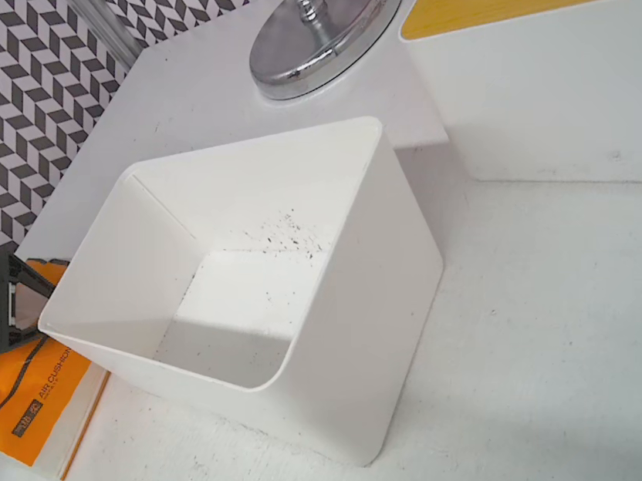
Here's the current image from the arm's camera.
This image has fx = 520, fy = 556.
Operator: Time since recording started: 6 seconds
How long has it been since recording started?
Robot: It has been 6 seconds since recording started.
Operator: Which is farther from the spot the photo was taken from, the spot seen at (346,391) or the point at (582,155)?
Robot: The point at (582,155) lies farther out.
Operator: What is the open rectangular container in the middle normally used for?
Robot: It is normally used for storing or holding things.
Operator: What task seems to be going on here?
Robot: Possibly cleaning out or handling a container
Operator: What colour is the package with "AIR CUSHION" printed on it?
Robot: The package is orange.
